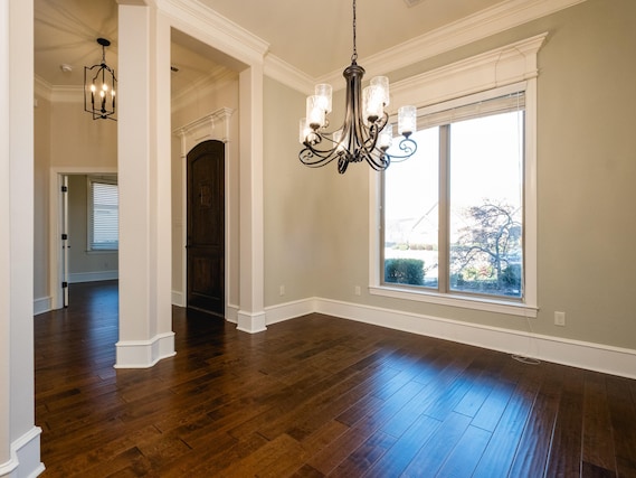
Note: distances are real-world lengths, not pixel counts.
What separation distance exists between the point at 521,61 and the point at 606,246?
5.93 feet

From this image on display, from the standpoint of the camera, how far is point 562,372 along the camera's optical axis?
2.52 meters

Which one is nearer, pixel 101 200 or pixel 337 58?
pixel 337 58

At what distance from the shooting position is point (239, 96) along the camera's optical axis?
3.74 metres

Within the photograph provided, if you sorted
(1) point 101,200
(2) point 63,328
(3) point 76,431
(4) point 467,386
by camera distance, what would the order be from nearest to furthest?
(3) point 76,431, (4) point 467,386, (2) point 63,328, (1) point 101,200

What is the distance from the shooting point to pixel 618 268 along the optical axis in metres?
2.47

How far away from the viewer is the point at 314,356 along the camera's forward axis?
283 centimetres

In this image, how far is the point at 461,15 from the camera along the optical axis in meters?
3.04

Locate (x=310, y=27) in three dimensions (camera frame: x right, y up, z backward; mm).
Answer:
(-86, 2235, -3212)

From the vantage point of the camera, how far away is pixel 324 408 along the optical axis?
1.98 metres

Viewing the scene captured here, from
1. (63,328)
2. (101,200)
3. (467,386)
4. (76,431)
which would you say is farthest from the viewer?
(101,200)

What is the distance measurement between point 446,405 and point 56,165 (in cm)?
589

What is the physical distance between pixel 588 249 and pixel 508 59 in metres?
1.88

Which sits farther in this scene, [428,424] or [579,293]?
[579,293]

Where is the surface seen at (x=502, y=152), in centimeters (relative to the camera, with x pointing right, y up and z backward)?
(185, 87, -309)

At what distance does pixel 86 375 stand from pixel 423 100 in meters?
4.17

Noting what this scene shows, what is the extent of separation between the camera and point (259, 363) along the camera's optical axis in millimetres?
2665

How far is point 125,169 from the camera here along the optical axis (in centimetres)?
257

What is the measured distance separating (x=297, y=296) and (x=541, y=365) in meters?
2.73

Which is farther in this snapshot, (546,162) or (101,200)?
(101,200)

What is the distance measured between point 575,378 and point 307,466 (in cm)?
225

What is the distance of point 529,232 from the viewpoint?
2.84 metres

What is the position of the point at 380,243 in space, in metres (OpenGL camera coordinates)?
(0.81, -0.06, -3.97)
